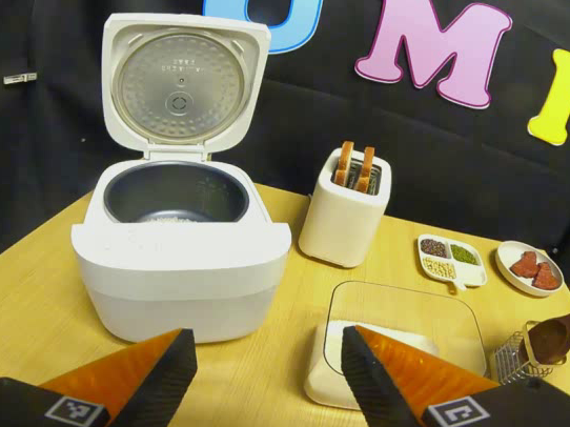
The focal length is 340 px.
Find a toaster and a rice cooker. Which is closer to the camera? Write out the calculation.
Toaster: pixel (345, 217), depth ≈ 52.8 cm
Rice cooker: pixel (182, 261), depth ≈ 29.2 cm
Comparison: 29.2 < 52.8
Answer: rice cooker
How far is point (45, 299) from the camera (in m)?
0.399
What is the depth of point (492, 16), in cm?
55.5
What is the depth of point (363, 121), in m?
0.764
